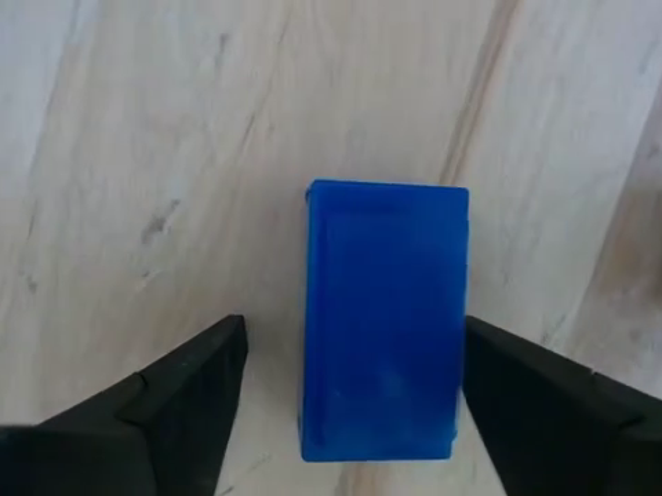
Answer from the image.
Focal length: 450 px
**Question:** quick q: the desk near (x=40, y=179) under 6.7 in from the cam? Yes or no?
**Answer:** Yes

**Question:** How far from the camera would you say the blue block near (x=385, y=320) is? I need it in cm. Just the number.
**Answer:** 9.2

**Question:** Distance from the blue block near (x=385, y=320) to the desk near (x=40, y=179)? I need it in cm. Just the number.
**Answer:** 8.4

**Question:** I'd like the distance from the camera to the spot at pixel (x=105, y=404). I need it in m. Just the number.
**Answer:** 0.061

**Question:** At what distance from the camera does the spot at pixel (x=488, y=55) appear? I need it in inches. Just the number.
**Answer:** 4.3

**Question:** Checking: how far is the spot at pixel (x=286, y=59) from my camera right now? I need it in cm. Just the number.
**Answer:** 10.4

